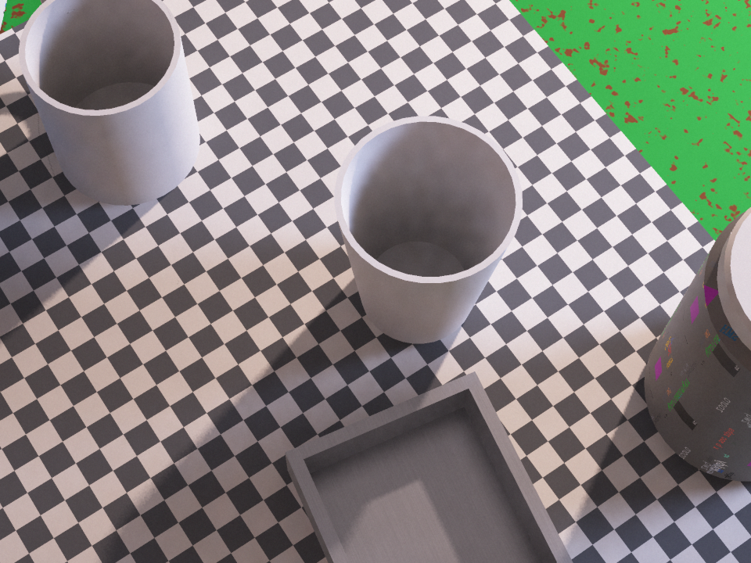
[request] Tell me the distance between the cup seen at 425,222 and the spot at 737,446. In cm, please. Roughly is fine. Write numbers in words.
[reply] Nineteen centimetres
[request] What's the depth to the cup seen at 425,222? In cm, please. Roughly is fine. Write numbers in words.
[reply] Sixty-seven centimetres
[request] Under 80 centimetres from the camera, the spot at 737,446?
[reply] Yes
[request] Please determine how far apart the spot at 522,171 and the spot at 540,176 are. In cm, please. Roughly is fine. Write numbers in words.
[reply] One centimetre
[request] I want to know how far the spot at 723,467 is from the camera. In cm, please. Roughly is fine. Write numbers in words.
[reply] Sixty-two centimetres
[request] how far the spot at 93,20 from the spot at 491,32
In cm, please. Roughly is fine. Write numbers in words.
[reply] Twenty-two centimetres
